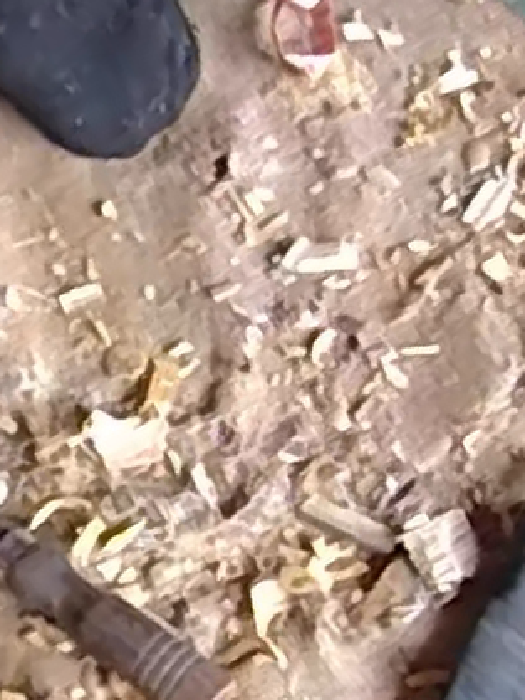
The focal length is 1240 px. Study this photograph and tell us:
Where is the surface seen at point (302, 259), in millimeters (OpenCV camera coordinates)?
(18, -41, 562)

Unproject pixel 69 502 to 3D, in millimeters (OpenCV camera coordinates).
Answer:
(-79, 63, 513)

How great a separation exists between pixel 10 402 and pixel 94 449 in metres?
0.041

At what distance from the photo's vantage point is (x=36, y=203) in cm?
57.8

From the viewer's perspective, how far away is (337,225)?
57.2cm

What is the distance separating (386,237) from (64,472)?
18.1cm

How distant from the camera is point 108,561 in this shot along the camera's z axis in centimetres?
50.3

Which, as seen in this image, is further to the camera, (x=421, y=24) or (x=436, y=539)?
(x=421, y=24)

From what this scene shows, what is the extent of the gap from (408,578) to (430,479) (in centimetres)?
4.6

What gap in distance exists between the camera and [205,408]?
0.537 meters

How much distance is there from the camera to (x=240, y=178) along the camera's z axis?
578 mm

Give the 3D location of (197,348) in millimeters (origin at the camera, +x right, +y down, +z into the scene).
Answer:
(-28, -1, 547)

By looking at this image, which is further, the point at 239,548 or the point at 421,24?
the point at 421,24

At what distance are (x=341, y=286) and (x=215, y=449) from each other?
0.096 metres

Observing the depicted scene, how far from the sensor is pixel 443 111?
0.596 meters

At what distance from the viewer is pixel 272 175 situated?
58.2 centimetres

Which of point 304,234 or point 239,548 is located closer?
point 239,548

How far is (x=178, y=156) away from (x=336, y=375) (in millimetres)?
131

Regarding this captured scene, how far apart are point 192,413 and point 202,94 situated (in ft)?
0.531

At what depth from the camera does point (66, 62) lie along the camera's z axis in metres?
0.568

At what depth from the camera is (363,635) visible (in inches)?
19.38
